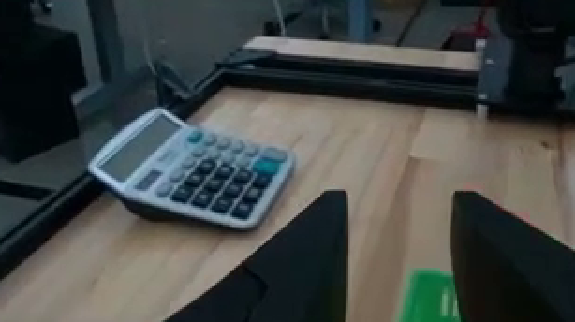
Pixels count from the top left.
From this vantage point, how far off is the spot at (102, 45)? approximately 2.810 m
What depth would a depth sensor at the camera report for the spot at (448, 313)? approximately 0.345 m
Determine the distance from the spot at (349, 98) to the spot at (231, 42). approximately 2.589 m
Quick one: the spot at (68, 141) or the spot at (525, 117), which is farther out from the camera? the spot at (68, 141)
Looking at this photo, what's the depth of the spot at (231, 42)? approximately 3.190 m
Need depth of the spot at (349, 98) from the camera. approximately 0.686 m
How far apart, point to point, are the spot at (68, 141) and the spot at (323, 141)? approximately 2.056 m
